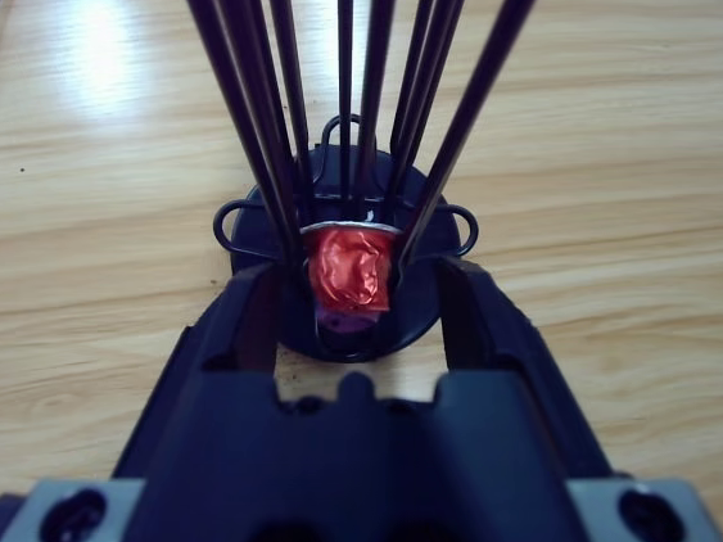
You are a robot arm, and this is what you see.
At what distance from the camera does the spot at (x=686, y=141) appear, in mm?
It's about 228 millimeters away.
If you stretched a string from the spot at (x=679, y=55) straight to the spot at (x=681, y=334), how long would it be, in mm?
It's about 186 millimeters.
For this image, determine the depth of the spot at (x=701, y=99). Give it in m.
0.239 meters from the camera.
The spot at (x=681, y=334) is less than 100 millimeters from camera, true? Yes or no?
no
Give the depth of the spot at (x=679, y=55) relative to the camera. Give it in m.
0.248 meters.
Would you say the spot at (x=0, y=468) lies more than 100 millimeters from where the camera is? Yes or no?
yes
